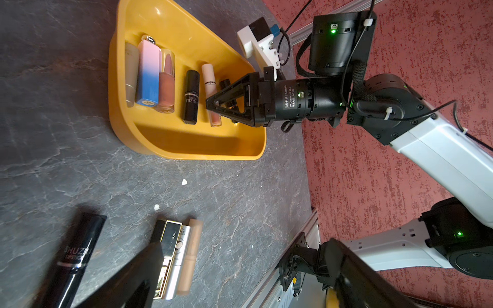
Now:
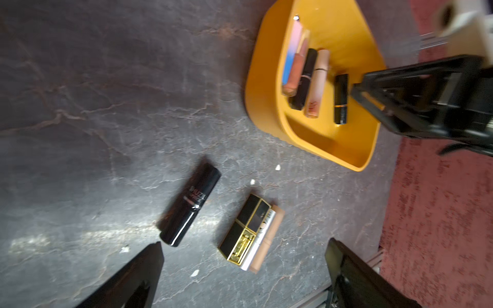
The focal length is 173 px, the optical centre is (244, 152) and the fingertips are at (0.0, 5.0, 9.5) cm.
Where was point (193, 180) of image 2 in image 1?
[66, 238]
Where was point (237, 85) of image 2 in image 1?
[99, 118]
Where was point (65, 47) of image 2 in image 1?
out of view
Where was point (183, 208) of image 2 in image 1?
[59, 275]
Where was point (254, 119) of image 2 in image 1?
[132, 147]
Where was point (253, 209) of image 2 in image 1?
[160, 235]
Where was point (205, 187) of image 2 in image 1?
[86, 240]
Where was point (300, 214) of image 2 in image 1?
[225, 214]
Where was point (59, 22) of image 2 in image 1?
out of view
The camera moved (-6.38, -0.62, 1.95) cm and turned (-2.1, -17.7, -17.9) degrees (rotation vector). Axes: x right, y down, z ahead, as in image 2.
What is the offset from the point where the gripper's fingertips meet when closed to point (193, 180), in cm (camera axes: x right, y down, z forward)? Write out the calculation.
Match in image 1: (66, 238)
Lens distortion: small
Without the rotation = (66, 238) rotated by (2.1, 17.7, 17.9) degrees = (141, 174)
Disparity in x = 141 - 193 = -52 px
Pixels from centre = 141 - 244 = -103 px
Depth = (focal length * move right - pixels from centre * move ahead) / disparity = (173 * (-6.38) - (-103) * 1.95) / (-52) = (-1103.74 - (-200.85)) / (-52) = -902.89 / (-52) = 17.4 cm
Right of the camera: about -5.2 cm
Down from the camera: about 2.6 cm
Offset = (right, down, depth) - fingertips = (-5.2, 2.6, 17.4) - (0.0, 5.0, 9.5) = (-5.2, -2.4, 7.9) cm
Is that point where the fingertips would close? no
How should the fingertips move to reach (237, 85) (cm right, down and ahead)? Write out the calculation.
Match in image 1: (99, 118)
Lens distortion: small
Without the rotation = (99, 118) rotated by (2.1, 17.7, 17.9) degrees = (186, 89)
Disparity in x = 186 - 237 = -51 px
Pixels from centre = 186 - 244 = -58 px
Depth = (focal length * move right - pixels from centre * move ahead) / disparity = (173 * (-6.38) - (-58) * 1.95) / (-51) = (-1103.74 - (-113.1)) / (-51) = -990.64 / (-51) = 19.4 cm
Right of the camera: about -0.8 cm
Down from the camera: about -7.0 cm
Offset = (right, down, depth) - fingertips = (-0.8, -7.0, 19.4) - (0.0, 5.0, 9.5) = (-0.8, -12.0, 9.9) cm
Is that point where the fingertips would close? no
